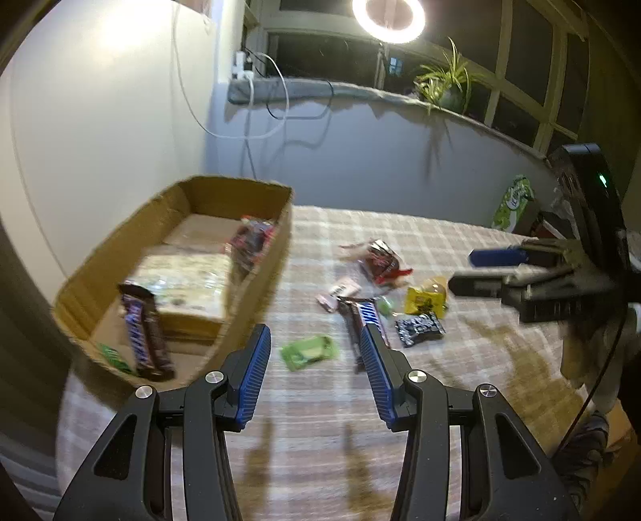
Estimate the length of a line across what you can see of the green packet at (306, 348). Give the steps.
True size: about 2.3 cm
Edge pixels: (303, 338), (312, 364)
Size in pixels = sqrt((312 - 303)^2 + (364 - 338)^2) = 28 px
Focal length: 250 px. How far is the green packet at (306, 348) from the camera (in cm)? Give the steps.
Depth = focal length * true size / size in pixels = 250 * 2.3 / 28 = 20.5 cm
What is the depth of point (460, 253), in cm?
33.9
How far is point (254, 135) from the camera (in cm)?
65.0
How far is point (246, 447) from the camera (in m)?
0.135
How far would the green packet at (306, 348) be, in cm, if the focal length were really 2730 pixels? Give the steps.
Depth = focal length * true size / size in pixels = 2730 * 2.3 / 28 = 224.2 cm
